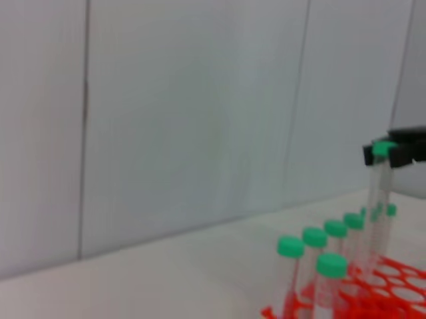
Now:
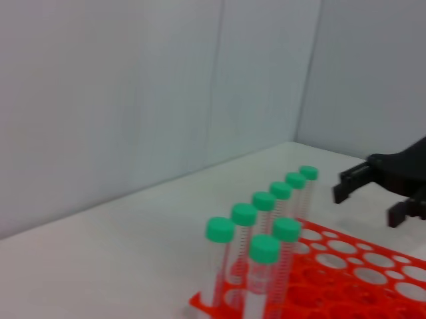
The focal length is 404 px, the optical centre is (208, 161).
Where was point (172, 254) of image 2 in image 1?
[248, 280]
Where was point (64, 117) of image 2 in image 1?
[161, 151]
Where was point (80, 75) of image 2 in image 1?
[176, 116]
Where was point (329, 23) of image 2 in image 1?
[417, 69]
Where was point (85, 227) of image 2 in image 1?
[172, 249]
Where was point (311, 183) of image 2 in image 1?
[389, 218]
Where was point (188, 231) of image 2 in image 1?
[265, 261]
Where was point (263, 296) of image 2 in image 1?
[330, 310]
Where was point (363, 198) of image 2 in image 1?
out of view
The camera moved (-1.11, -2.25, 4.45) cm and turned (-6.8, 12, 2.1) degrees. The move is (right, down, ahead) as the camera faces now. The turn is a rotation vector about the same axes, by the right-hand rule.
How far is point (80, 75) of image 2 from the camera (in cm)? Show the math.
Match in image 1: (176, 116)
Lens distortion: small
With the camera's turn undone = (176, 116) rotated by (6.8, -12, -2.1) degrees = (84, 66)
Shift in y = 66 - 75 = -9 px, too small to triangulate
Depth ~ 48.4 cm
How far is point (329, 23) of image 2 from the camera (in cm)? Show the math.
Match in image 1: (417, 69)
Lens distortion: small
With the camera's turn undone = (417, 69) rotated by (6.8, -12, -2.1) degrees = (320, 21)
Shift in x = 320 - 329 = -9 px, too small to triangulate
Depth ~ 92.1 cm
